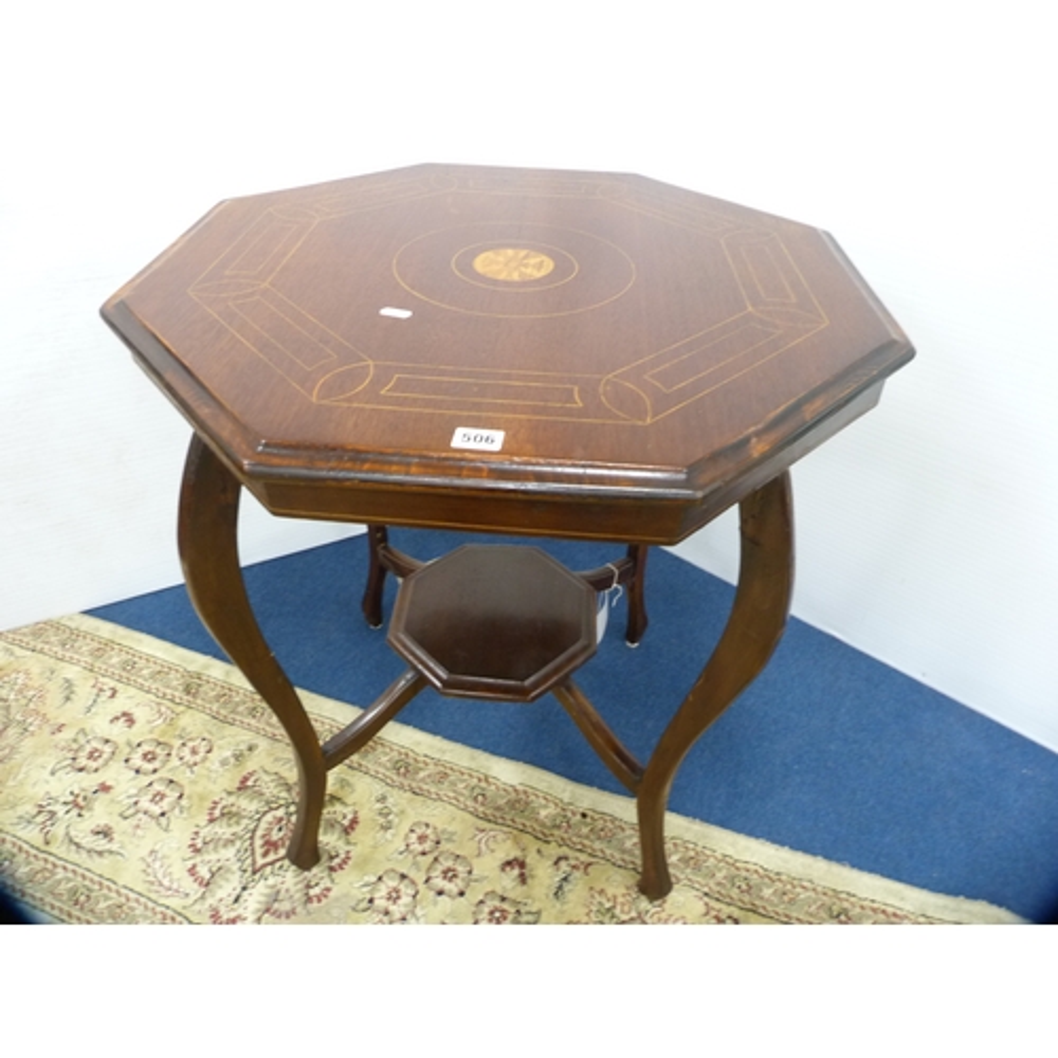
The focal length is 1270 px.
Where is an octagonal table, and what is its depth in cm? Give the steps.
Pixel: (502, 394)
Edges: (140, 362), (877, 400)
Apparent span = √((877 - 140)² + (400 - 362)²) = 738 px
Real span ≈ 64.2 cm
Distance from the camera = focal length · real span / apparent span = 1270 · 64.2 / 738 = 110.5 cm
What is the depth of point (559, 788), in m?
1.565
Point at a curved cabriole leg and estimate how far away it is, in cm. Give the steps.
Pixel: (242, 627)
Edges: (191, 441), (318, 860)
Apparent span = √((318 - 191)² + (860 - 441)²) = 438 px
Real span ≈ 40.8 cm
Distance from the camera = focal length · real span / apparent span = 1270 · 40.8 / 438 = 118.3 cm
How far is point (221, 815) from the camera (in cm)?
150.9
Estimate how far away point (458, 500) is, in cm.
97.3
